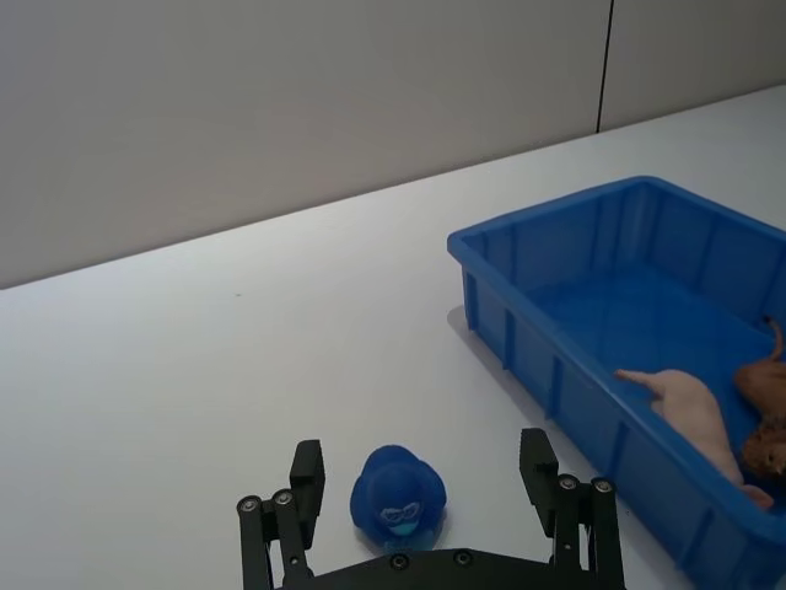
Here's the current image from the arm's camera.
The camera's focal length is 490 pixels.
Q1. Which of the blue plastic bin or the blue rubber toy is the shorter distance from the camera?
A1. blue rubber toy

